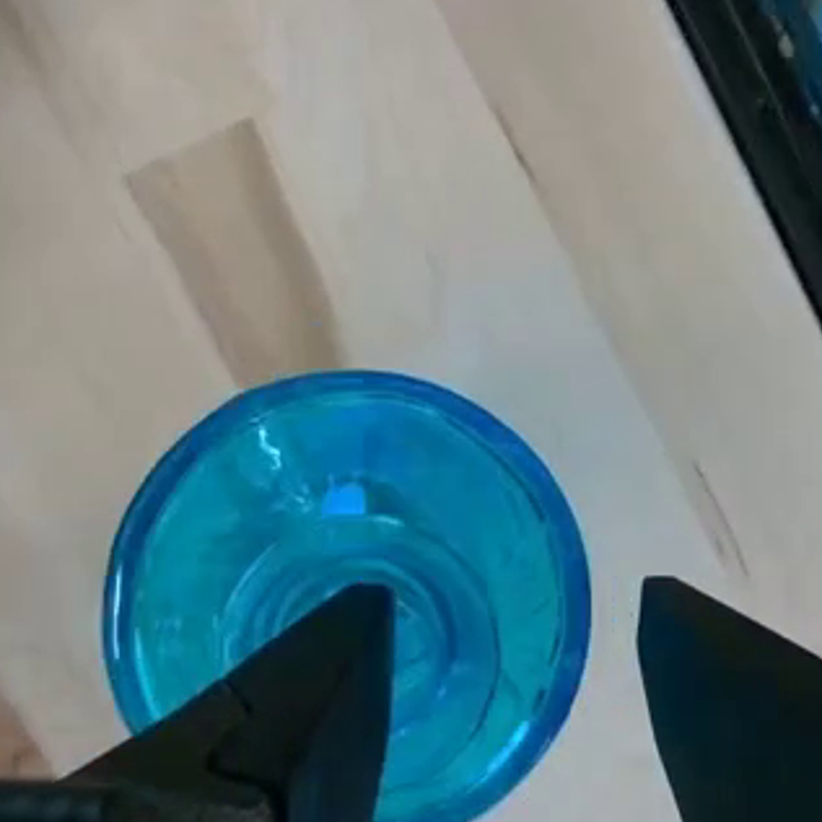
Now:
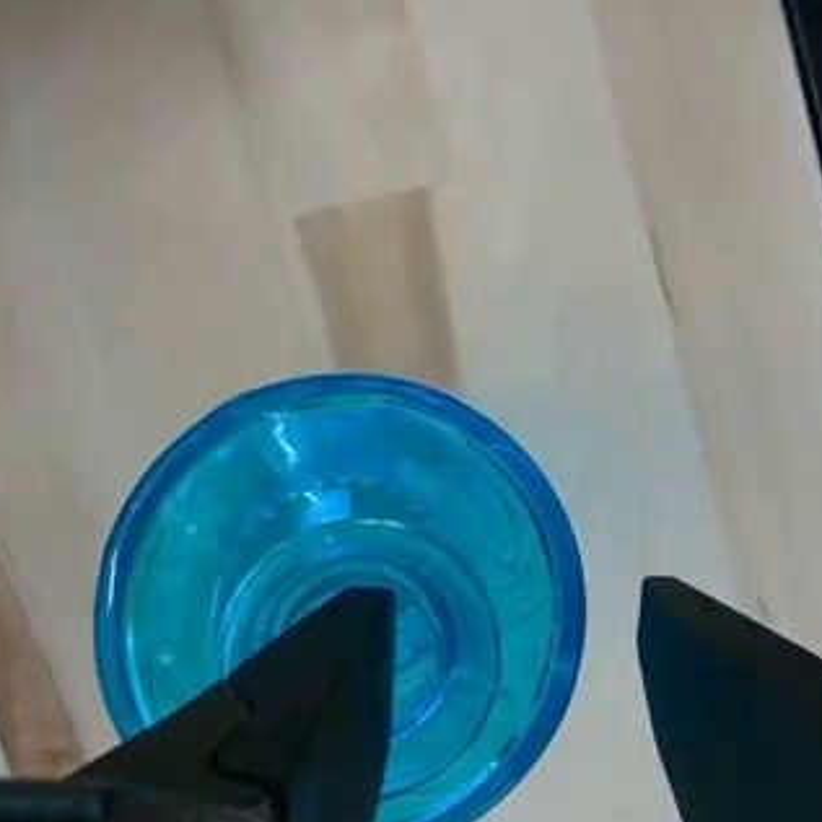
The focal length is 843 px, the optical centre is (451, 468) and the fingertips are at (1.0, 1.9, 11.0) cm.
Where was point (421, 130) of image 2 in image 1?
[230, 56]
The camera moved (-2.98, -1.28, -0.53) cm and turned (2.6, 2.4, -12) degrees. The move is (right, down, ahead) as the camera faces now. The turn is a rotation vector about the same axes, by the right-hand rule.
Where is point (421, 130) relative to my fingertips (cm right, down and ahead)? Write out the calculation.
In image 1: (230, 56)
Lens distortion: small
Without the rotation = (230, 56) rotated by (-2.6, -2.4, 12) degrees = (283, 59)
Shift in x = 283 − 421 = -138 px
Pixels from centre = 283 − 451 = -168 px
Depth = (focal length × move right − pixels from centre × move ahead) / shift = (843 × (-2.98) − (-168) × (-0.53)) / (-138) = (-2512.14 − 89.04) / (-138) = -2601.18 / (-138) = 18.8 cm
Right of the camera = (x − centre x) × depth / focal length = (421 − 451) × 18.8 / 843 = -0.7 cm
Down from the camera = (y − centre y) × depth / focal length = (130 − 468) × 18.8 / 843 = -7.5 cm
Offset = (right, down, depth) − fingertips = (-0.7, -7.5, 18.8) − (1.0, 1.9, 11.0) = (-1.7, -9.4, 7.8) cm
Between the fingers? no
